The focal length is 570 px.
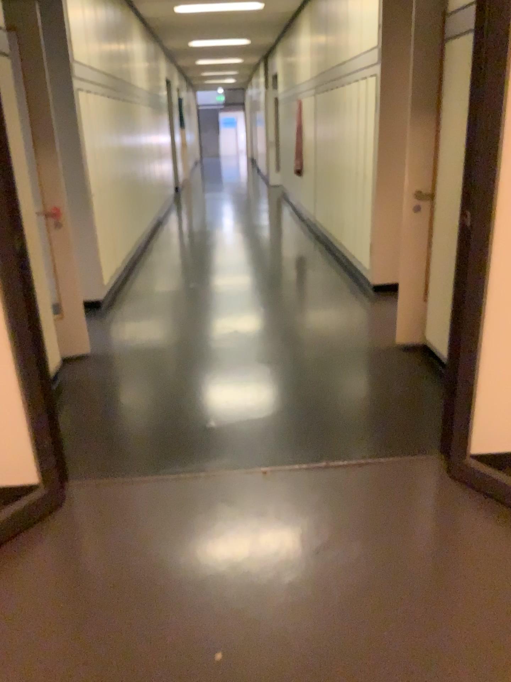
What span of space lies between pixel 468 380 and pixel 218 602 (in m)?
1.25

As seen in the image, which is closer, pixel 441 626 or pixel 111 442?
pixel 441 626

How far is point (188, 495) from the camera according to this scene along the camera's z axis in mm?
2449

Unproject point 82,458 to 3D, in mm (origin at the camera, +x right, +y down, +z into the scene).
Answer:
(-820, 595, 2740)

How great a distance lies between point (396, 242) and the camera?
4750mm

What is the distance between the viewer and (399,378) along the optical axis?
3.48 meters

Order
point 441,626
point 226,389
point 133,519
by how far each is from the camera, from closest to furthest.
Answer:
point 441,626, point 133,519, point 226,389

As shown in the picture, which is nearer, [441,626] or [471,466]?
[441,626]

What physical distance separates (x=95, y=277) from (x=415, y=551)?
3.59 metres

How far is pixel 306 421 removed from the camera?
3.02m

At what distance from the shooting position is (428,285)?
3623 mm

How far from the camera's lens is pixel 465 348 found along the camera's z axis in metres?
2.23

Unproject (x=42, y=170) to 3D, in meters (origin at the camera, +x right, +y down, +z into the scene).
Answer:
(-1.30, -1.00, 3.52)

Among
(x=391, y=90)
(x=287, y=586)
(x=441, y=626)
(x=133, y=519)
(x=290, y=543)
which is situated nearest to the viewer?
(x=441, y=626)

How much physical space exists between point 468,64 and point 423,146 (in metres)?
0.86

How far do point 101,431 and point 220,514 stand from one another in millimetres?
954

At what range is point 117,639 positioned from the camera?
1.77m

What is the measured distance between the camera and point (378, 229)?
4.91 metres

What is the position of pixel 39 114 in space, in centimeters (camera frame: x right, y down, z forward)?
(-127, -130, 341)

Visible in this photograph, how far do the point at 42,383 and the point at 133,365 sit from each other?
1.39 m

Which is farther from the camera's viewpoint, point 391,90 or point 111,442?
point 391,90

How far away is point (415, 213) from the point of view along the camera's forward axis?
376 cm

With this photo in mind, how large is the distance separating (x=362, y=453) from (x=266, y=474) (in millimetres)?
478
